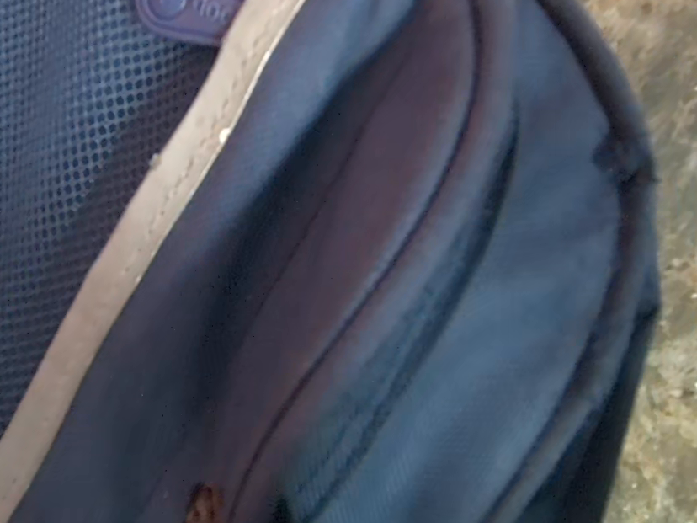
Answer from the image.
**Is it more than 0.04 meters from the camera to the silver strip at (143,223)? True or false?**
True.

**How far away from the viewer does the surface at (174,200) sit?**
0.095 meters.

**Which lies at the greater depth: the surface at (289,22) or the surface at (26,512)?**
The surface at (26,512).

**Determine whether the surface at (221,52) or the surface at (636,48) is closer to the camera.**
The surface at (221,52).

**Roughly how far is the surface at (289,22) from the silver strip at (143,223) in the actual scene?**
0.042 meters.

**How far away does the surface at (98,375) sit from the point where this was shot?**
0.103 meters.

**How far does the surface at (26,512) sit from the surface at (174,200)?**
0.066 meters.

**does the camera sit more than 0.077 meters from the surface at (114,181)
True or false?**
True.

